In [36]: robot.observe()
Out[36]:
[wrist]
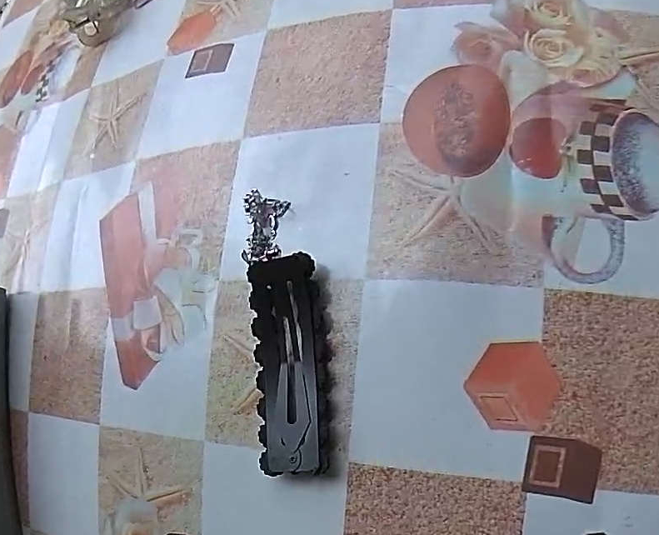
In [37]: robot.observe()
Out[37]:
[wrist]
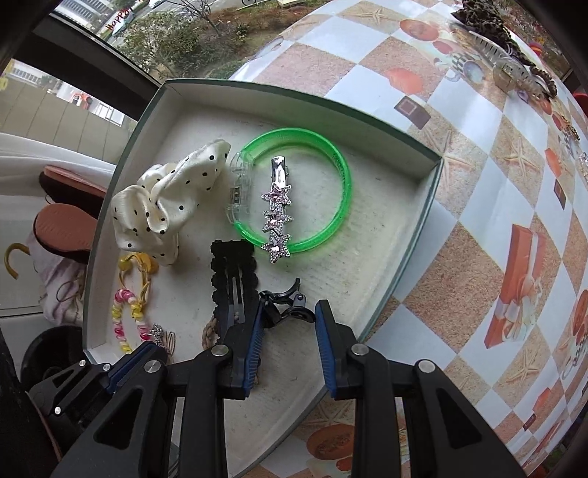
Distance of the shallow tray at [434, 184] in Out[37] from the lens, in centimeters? ~9.0 centimeters
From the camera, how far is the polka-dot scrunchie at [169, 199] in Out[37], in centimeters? ~10.0 centimeters
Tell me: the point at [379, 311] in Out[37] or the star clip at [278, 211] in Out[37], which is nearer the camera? the point at [379, 311] in Out[37]
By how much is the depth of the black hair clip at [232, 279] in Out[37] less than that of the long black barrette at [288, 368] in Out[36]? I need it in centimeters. 5.1 centimeters
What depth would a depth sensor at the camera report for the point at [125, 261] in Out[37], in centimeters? ~16.4 centimeters
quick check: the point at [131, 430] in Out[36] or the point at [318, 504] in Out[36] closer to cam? the point at [318, 504] in Out[36]
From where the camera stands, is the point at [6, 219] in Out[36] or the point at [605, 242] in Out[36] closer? the point at [605, 242] in Out[36]
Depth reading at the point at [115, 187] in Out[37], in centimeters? ~14.5 centimeters
